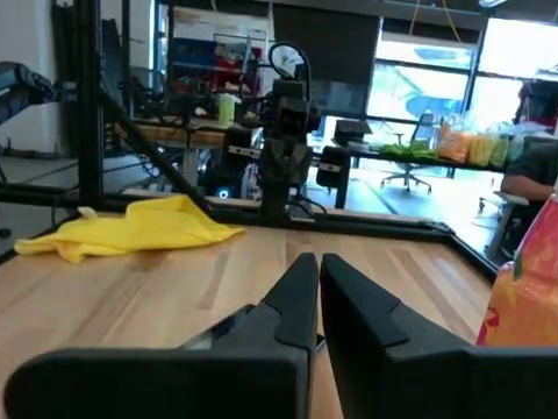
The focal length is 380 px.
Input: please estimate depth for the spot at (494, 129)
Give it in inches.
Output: 87.1in
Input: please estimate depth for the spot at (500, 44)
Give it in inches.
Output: 146.2in
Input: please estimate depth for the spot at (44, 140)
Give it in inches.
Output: 154.2in
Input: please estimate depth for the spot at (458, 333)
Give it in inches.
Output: 18.0in
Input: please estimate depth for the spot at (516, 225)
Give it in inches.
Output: 72.1in
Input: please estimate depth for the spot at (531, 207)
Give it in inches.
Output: 68.5in
